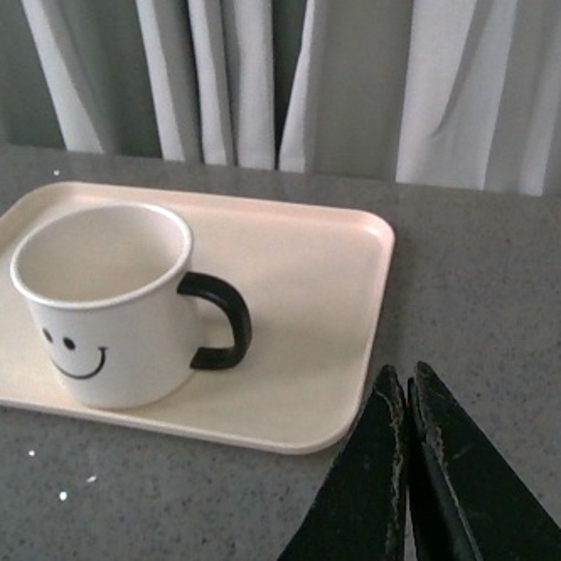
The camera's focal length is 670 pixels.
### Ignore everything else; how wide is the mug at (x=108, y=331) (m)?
0.084

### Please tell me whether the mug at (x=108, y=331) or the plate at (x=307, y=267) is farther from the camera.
plate

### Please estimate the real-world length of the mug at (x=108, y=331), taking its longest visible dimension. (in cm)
11.8

